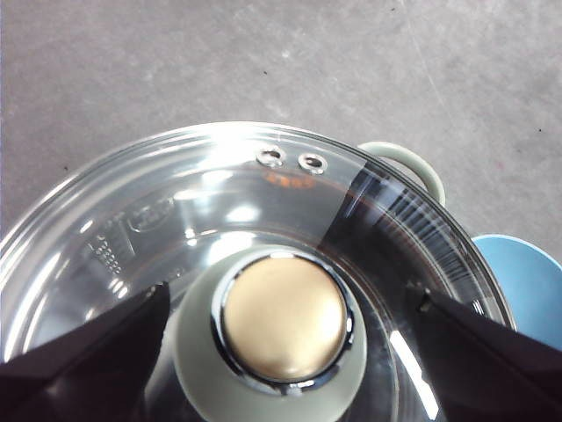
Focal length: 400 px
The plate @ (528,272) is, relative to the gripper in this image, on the right.
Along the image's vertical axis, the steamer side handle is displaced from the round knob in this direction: up.
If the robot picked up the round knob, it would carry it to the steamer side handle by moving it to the right in the frame.
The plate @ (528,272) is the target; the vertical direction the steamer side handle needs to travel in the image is down.
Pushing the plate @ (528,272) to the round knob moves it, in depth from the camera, closer
